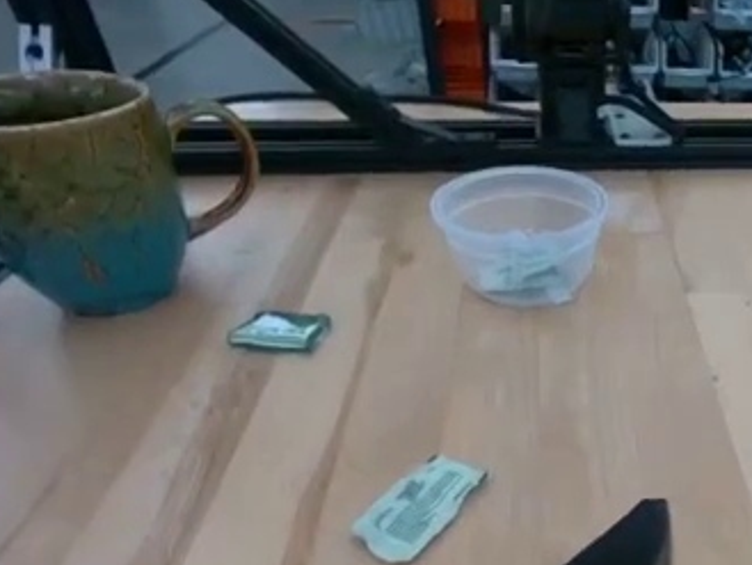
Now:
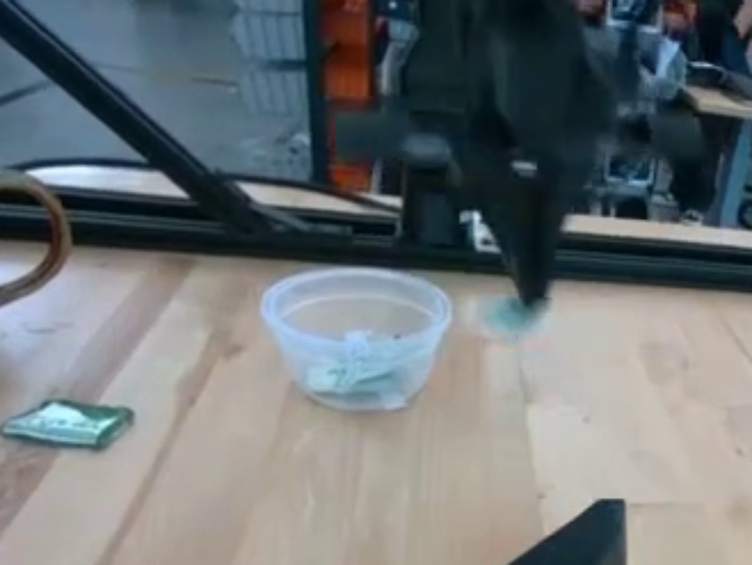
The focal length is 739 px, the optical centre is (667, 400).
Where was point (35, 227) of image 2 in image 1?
[223, 160]
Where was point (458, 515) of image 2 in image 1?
[637, 399]
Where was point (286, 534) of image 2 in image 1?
[482, 421]
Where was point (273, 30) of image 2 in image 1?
out of view
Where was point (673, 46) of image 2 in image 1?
out of view
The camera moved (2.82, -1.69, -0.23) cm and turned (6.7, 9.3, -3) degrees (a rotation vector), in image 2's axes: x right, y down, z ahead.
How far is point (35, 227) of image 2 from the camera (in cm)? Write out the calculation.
Same point in image 1: (223, 160)
Lens distortion: too large to triangulate
Depth by eye ≈ 51.8 cm
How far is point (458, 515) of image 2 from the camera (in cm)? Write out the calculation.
Same point in image 1: (637, 399)
Lens distortion: small
With the camera's turn undone = (637, 399) rotated by (-6.7, -9.3, 3) degrees = (512, 482)
Shift in x = 512 - 458 = 54 px
Pixels from centre = 512 - 667 = -155 px
Depth = (focal length × move right - pixels from centre × move ahead) / shift = (739 × 2.82 - (-155) × (-0.23)) / 54 = (2083.98 - 35.65) / 54 = 2048.33 / 54 = 37.9 cm
